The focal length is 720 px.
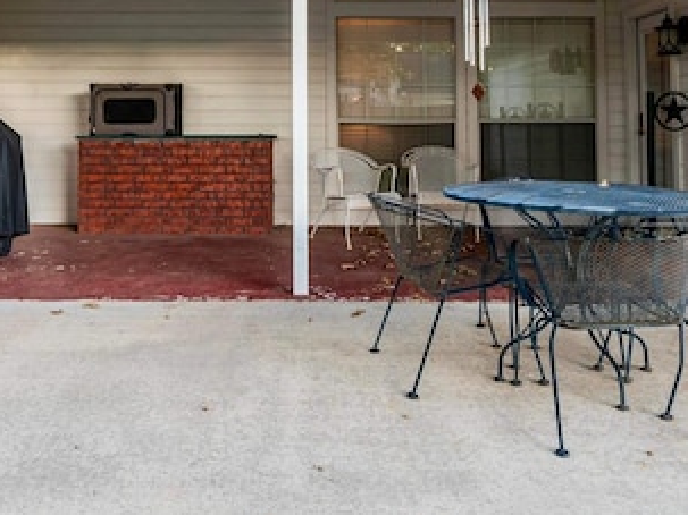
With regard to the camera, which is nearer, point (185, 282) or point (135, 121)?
point (185, 282)

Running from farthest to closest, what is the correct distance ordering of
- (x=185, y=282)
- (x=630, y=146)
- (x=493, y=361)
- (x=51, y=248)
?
(x=630, y=146) → (x=51, y=248) → (x=185, y=282) → (x=493, y=361)

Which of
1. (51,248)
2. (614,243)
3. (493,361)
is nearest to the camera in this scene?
(614,243)

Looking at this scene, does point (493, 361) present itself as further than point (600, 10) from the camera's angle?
No

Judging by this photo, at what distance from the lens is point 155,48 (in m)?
7.97

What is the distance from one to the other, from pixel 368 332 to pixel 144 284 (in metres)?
1.93

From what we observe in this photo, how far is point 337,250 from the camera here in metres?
6.73

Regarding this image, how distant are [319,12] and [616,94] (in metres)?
3.40

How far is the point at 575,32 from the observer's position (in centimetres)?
815

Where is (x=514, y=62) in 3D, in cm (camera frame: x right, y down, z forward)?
(187, -219, 811)

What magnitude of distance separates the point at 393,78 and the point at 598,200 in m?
5.24

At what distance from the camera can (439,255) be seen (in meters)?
3.28

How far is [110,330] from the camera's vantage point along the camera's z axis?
394 cm

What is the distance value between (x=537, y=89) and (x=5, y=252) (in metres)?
5.83

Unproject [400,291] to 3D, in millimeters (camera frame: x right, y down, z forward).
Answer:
(377, 227, 5043)

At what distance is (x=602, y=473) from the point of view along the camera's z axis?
7.88 feet

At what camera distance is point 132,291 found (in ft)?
16.0

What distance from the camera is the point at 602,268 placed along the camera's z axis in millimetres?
2748

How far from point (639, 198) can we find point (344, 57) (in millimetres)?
5245

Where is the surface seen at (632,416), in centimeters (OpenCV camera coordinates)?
(109, 60, 290)

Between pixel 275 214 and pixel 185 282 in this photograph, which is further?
pixel 275 214

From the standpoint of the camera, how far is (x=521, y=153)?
8206 mm

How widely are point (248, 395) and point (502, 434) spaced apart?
3.39ft
